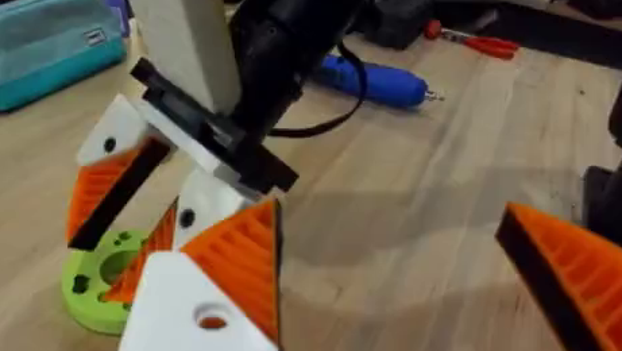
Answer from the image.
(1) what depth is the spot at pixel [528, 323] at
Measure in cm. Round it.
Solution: Roughly 38 centimetres.
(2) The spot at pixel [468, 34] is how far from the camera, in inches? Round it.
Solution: 37 inches from the camera.
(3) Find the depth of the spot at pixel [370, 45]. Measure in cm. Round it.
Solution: Roughly 84 centimetres.
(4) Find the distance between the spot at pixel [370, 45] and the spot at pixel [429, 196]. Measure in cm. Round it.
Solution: Just about 42 centimetres.
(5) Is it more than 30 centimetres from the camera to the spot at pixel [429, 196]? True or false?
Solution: true
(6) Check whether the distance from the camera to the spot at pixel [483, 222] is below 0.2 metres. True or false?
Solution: false
